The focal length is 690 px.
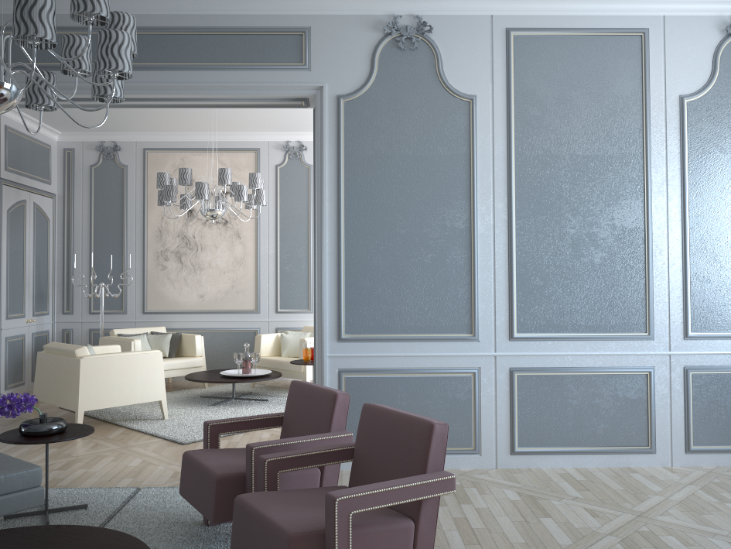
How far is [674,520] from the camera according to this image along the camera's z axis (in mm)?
3144

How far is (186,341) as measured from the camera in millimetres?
7015

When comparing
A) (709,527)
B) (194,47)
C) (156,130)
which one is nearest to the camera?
(709,527)

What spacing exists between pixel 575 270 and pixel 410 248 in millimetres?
981

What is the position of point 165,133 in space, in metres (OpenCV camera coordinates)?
(-2.22, -1.56, 7.54)

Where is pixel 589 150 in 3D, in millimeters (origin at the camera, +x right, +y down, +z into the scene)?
(1319, -731, 4048)

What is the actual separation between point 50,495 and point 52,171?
194 inches

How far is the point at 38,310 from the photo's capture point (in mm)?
7130

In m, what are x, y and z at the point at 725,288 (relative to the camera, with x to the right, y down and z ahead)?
(2.12, 0.08, 4.07)

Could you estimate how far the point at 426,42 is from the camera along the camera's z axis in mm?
4024

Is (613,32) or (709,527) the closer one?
(709,527)

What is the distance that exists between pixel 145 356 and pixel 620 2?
412cm

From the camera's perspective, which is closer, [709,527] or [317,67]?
[709,527]

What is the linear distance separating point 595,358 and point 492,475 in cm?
91

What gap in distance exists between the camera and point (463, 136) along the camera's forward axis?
4027 mm

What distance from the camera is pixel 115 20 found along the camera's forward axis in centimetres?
243

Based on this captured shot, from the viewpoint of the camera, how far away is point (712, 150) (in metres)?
4.07

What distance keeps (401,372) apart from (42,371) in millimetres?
3078

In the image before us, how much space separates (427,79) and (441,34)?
0.92 feet

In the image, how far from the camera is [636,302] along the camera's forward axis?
4.05m

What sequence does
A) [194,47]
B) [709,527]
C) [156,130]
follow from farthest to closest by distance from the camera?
[156,130]
[194,47]
[709,527]

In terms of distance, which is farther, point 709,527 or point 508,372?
point 508,372

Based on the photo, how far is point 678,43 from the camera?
160 inches
